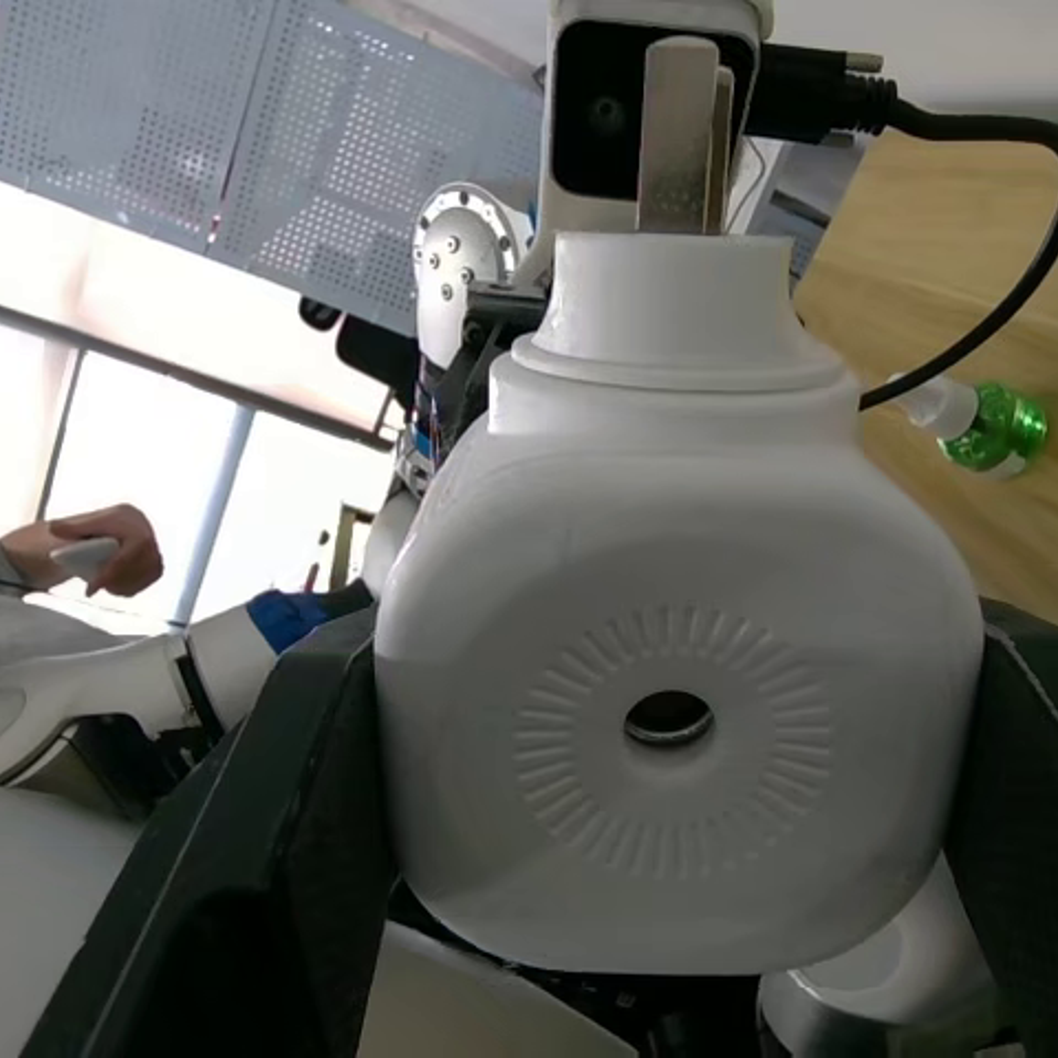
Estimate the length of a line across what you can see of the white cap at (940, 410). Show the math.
Actual span ≈ 3.2 cm
Opposite edges: (915, 424), (975, 392)
Span in pixels = √((975 − 915)² + (424 − 392)²) = 68 px
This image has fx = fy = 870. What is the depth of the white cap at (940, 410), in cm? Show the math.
Depth = focal length × actual span / span in pixels = 870 × 3.2 / 68 = 40.9 cm
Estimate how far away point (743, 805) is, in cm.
8.3
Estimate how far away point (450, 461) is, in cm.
8.6
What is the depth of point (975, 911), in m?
0.08
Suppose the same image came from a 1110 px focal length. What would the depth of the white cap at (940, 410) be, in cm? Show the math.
Depth = focal length × actual span / span in pixels = 1110 × 3.2 / 68 = 52.2 cm
